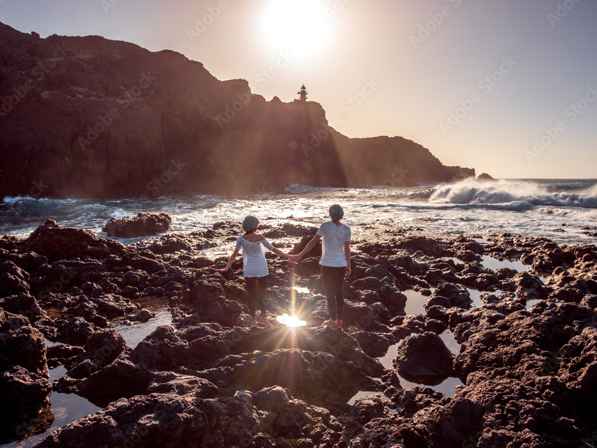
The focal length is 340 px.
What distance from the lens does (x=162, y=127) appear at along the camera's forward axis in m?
39.5

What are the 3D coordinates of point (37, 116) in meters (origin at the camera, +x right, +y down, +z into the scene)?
(-22.98, -9.48, 29.27)

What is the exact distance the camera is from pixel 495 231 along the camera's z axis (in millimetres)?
14004

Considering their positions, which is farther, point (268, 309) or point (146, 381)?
point (268, 309)

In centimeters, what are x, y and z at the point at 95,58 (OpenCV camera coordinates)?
(-2639, -2142, 4315)

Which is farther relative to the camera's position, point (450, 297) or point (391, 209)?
point (391, 209)

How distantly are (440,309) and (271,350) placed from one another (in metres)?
3.00

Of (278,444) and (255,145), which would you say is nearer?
(278,444)

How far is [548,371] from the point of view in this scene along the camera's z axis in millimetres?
3136

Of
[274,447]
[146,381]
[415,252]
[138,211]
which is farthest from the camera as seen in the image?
[138,211]

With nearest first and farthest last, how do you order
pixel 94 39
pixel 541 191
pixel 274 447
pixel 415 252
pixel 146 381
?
pixel 274 447
pixel 146 381
pixel 415 252
pixel 541 191
pixel 94 39

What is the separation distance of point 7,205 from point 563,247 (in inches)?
1305

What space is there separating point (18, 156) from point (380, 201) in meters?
30.3

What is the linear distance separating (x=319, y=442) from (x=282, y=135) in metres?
65.2

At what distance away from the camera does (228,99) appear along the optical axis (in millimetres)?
52174

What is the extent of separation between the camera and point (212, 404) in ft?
8.61

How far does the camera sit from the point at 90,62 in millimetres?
41965

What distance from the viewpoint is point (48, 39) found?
142 ft

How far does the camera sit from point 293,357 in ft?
11.5

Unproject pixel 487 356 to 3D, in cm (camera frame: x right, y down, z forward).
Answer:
(211, 147, 378)

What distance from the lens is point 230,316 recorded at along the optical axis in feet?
17.1

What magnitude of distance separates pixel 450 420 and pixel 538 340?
159 cm

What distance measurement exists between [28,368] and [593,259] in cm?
1086
